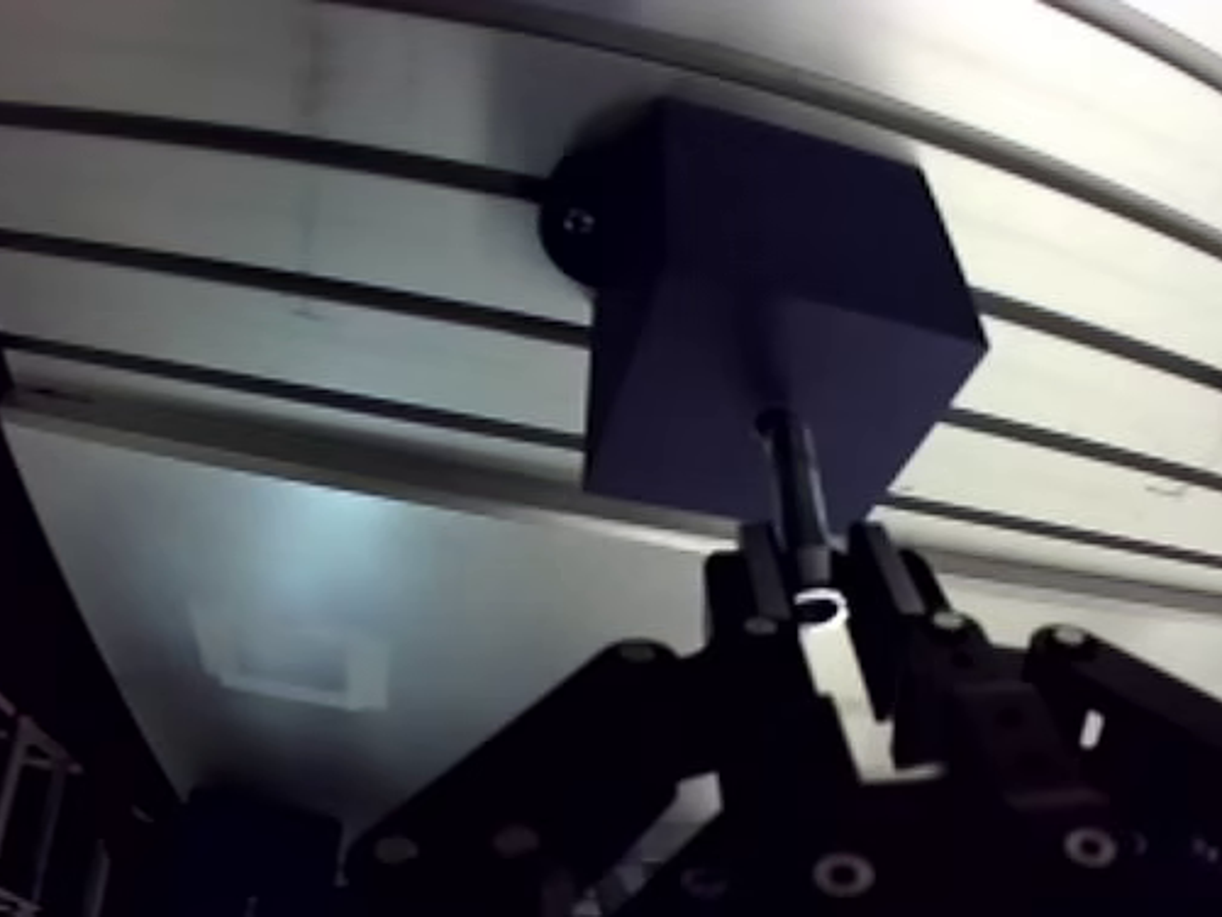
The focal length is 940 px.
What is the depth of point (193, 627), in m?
0.414
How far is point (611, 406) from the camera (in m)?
0.209
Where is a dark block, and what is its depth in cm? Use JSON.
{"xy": [786, 293], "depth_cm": 18.5}
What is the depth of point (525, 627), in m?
0.403
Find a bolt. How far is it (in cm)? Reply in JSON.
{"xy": [1086, 845], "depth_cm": 8.0}
